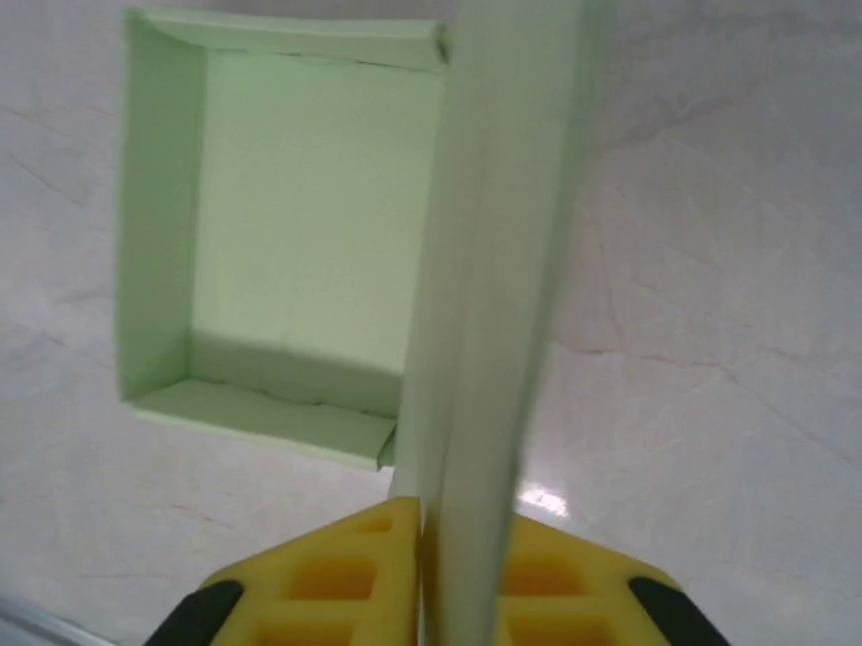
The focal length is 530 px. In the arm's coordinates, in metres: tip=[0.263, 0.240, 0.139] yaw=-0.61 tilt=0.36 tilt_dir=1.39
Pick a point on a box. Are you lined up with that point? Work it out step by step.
Box: at (279, 148)
Where the gripper would land: (479, 368)
Gap right in the picture ≈ -0.080 m
Gap up in the picture ≈ 0.090 m
Picture right, in the arm's axes = (cos(yaw), sin(yaw)) = (cos(-0.61), sin(-0.61)) = (0.820, -0.573)
Picture up, in the arm's axes = (-sin(yaw), cos(yaw)) = (0.573, 0.820)
Move = gap right × picture right + gap up × picture up = -0.080 × (0.820, -0.573) + 0.090 × (0.573, 0.820) = (-0.014, 0.120) m
Target = tip + move = (0.263, 0.240) + (-0.014, 0.120) = (0.249, 0.360) m
Length of the move = √((-0.014)² + 0.120²) = 0.121 m
Lined up (within 0.02 m)? 0.121 ≥ 0.02, so no
